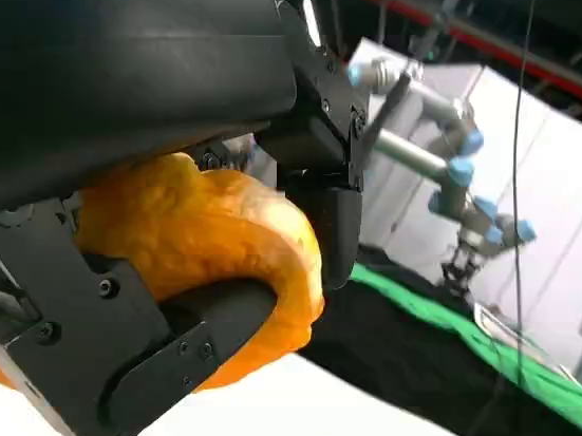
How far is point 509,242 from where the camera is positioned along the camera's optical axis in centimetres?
129.2

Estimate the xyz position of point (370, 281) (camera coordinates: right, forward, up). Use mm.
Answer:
(165, 866, -133)

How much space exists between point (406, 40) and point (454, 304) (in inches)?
126.31

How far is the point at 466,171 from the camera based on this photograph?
1.226m

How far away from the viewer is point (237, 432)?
0.984 ft

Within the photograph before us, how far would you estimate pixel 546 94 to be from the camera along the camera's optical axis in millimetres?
3307

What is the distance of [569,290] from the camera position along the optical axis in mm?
2002

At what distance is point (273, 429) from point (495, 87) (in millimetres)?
2132

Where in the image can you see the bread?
[224,252]

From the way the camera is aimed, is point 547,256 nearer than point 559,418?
No

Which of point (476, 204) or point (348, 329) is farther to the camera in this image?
point (476, 204)

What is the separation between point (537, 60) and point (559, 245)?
1.697 metres

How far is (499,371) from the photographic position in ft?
2.541

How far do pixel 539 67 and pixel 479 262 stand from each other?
8.050 ft

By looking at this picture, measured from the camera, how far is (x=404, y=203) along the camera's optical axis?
6.407 ft

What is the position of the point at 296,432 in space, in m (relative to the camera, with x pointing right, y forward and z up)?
(0.004, 0.339, -0.177)

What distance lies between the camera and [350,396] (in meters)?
0.467

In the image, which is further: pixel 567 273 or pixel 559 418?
pixel 567 273
